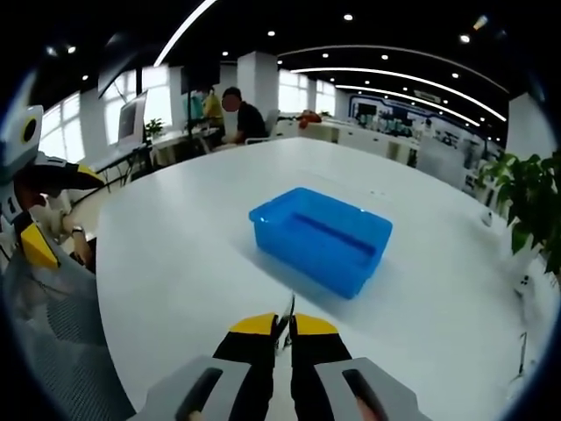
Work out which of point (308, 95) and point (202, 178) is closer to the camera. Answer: point (202, 178)
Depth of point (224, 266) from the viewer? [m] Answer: 0.230m
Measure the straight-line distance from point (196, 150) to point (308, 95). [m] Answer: 4.698m
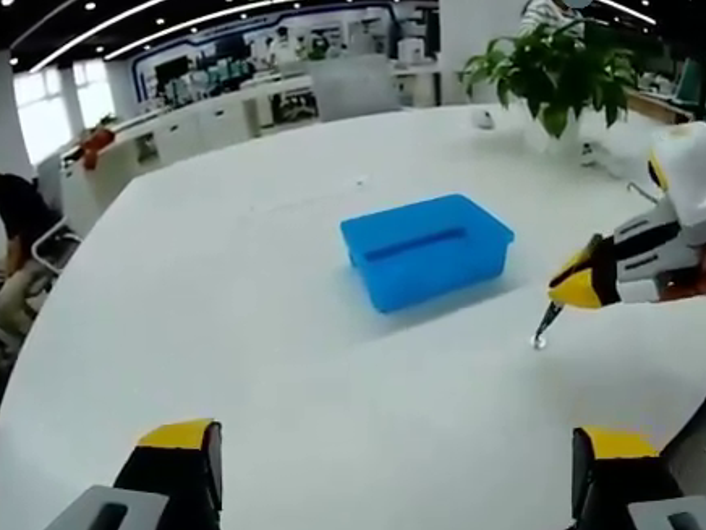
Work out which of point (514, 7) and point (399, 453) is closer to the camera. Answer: point (399, 453)
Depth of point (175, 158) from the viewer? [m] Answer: 2.398m
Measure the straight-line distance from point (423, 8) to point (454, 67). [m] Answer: 2.455m
